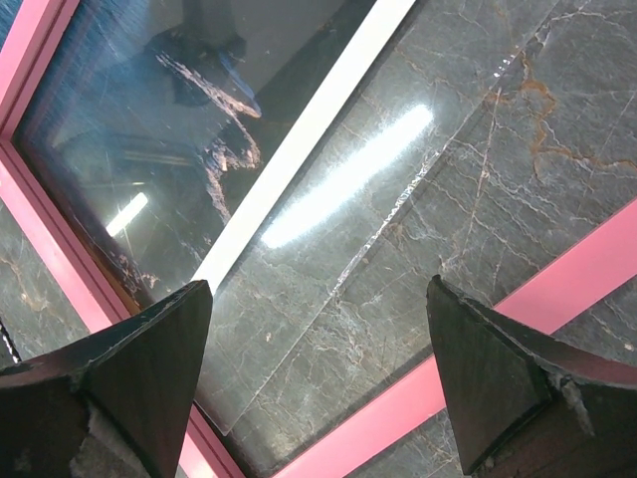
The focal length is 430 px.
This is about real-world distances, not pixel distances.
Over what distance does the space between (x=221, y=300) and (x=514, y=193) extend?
0.557 feet

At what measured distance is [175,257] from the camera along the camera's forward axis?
0.869 ft

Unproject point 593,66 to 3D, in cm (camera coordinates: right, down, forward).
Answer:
(10.7, -6.7, 16.5)

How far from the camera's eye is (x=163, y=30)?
9.96 inches

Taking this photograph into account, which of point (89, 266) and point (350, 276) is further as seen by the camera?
point (89, 266)

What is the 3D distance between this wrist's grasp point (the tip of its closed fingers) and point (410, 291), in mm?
72

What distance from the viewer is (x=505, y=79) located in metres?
0.18

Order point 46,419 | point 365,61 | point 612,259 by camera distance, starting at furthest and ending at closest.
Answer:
point 365,61 > point 612,259 > point 46,419

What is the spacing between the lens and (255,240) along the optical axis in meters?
0.24

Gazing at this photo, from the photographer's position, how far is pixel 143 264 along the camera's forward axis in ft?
0.91

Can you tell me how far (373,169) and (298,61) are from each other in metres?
0.07

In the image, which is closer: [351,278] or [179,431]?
[179,431]

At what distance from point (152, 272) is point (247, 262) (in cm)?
7.1

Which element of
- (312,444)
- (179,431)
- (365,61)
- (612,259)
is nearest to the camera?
(179,431)

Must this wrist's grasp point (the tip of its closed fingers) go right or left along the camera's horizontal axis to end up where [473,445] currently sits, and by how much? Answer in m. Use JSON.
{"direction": "right", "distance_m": 0.038}

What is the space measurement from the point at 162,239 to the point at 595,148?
0.23m

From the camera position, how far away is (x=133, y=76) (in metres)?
0.27

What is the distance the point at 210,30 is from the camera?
0.781ft

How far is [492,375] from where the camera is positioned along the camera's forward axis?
0.09 meters

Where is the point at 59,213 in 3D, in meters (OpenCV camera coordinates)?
(-0.185, -0.018, 0.308)

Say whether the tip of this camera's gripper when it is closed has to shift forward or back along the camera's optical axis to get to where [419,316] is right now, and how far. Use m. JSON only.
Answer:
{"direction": "forward", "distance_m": 0.056}

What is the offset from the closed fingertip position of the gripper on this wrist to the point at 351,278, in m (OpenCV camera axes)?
(0.017, 0.003, 0.069)

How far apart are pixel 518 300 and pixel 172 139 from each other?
0.21 m

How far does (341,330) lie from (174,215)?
0.404 ft

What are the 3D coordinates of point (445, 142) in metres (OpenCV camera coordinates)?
(0.057, -0.043, 0.193)

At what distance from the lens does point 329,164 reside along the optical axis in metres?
0.22

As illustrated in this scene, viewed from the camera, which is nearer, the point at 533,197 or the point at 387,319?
the point at 533,197
